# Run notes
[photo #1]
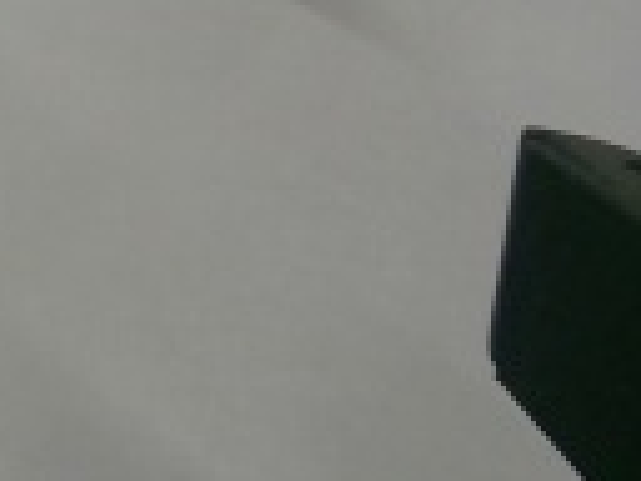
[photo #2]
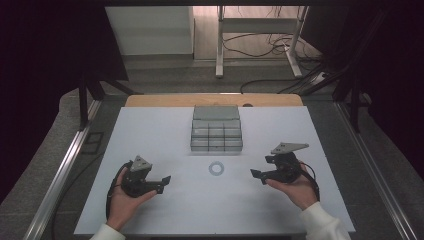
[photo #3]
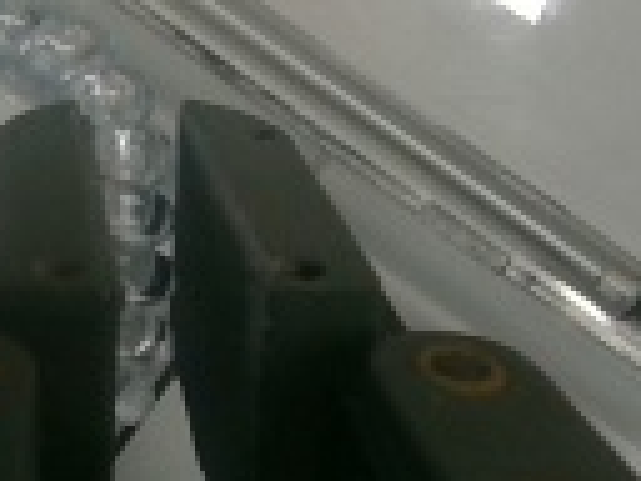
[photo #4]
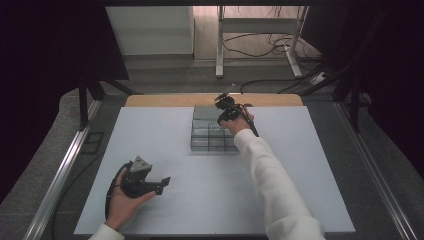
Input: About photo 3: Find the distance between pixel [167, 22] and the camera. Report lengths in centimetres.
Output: 11.5
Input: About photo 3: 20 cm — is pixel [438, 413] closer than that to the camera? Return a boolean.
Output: true
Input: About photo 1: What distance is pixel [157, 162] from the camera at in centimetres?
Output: 20.2
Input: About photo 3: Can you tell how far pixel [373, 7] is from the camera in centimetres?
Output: 16.3
